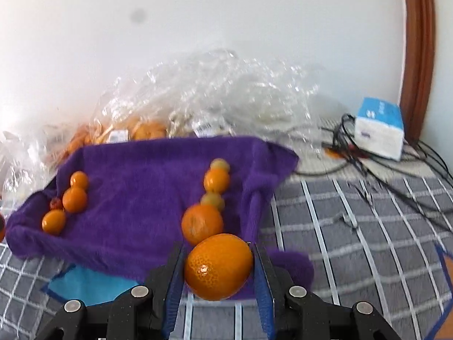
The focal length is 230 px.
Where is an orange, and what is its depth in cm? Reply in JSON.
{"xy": [219, 265], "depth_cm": 9.9}
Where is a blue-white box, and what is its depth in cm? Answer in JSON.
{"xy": [378, 122], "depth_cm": 27.9}
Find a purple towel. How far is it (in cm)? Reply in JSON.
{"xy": [143, 185], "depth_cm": 30.8}
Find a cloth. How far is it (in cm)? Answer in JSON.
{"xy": [86, 285], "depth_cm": 20.1}
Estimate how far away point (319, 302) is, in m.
0.068
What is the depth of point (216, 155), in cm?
32.1
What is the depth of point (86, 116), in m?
0.480
